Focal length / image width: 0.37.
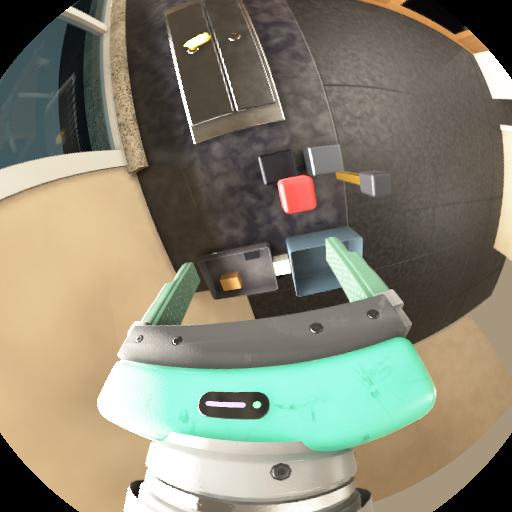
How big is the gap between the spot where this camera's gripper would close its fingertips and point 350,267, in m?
0.075

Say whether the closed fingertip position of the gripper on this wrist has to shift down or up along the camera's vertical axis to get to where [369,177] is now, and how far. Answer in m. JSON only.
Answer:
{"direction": "up", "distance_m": 0.126}

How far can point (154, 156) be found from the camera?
51.5cm

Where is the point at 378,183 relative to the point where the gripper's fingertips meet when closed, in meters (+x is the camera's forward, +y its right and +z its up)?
(0.079, 0.187, 0.116)

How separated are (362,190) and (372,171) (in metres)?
0.039

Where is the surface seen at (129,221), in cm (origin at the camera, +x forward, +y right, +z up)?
(49.6, -40.2, 11.0)

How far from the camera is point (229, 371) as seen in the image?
4.8 cm

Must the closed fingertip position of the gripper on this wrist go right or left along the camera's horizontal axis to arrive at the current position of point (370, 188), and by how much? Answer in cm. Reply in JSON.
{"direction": "right", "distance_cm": 17.9}

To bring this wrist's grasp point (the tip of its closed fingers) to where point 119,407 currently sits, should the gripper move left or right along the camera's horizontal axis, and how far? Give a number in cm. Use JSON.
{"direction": "left", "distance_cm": 4.6}

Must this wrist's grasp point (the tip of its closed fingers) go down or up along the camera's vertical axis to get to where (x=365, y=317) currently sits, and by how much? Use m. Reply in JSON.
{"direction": "down", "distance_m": 0.017}

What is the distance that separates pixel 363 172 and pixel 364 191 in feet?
0.108

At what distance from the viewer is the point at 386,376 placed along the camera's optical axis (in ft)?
0.107

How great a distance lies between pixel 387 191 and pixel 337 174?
0.179 meters

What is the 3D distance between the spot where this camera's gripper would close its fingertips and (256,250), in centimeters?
49.7

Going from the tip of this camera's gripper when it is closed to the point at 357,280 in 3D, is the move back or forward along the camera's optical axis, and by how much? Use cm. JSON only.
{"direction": "back", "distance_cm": 6.4}

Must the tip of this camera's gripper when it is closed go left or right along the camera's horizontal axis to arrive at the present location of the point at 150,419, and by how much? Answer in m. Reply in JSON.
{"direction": "left", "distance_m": 0.032}

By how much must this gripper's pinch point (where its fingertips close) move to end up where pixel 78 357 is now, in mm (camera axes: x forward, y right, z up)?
(73, -377, -210)

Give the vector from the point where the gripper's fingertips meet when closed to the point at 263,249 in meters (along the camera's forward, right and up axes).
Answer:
(0.512, 0.024, 0.027)

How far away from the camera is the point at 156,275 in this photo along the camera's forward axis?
23.51 inches

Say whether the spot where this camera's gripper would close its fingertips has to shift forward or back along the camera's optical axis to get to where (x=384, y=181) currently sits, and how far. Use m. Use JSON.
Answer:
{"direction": "forward", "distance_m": 0.076}
